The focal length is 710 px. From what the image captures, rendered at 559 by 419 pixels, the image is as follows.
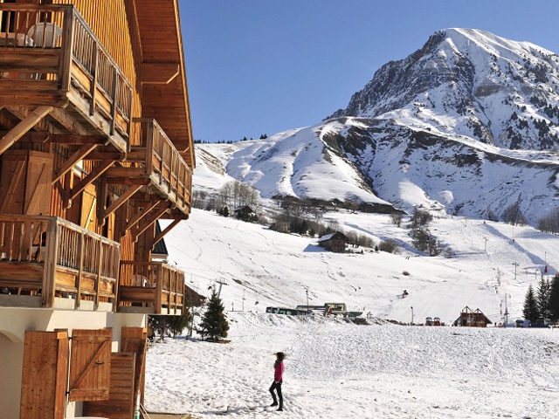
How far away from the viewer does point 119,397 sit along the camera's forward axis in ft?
47.0

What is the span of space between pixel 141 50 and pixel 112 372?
10.1 metres

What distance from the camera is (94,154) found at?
1323 cm

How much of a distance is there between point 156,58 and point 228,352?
20.6 m

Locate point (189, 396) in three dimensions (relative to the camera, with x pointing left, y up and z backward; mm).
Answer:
(2904, -6018, -22688)

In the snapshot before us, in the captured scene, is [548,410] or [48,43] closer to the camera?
[48,43]

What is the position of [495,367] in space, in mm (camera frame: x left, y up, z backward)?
(-11870, -8704, -38781)

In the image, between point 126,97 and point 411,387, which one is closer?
point 126,97

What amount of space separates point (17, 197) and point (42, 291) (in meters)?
3.23

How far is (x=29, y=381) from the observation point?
10805mm

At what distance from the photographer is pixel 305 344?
154 ft

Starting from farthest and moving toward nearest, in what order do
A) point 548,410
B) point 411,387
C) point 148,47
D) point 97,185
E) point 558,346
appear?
point 558,346 > point 411,387 > point 548,410 > point 148,47 > point 97,185

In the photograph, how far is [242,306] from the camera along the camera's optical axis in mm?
69625

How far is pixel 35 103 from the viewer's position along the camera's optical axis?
920 cm

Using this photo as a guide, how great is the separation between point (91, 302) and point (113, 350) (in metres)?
6.63

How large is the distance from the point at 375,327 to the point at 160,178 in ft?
145

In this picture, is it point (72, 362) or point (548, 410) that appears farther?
point (548, 410)

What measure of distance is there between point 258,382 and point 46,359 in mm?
16582

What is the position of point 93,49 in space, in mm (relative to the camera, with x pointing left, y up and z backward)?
(2861, 2459, -10836)

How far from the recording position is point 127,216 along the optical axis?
19.7m

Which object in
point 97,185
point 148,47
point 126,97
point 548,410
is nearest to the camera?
point 126,97

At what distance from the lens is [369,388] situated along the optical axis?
29.0 metres

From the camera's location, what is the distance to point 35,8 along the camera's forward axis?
958cm
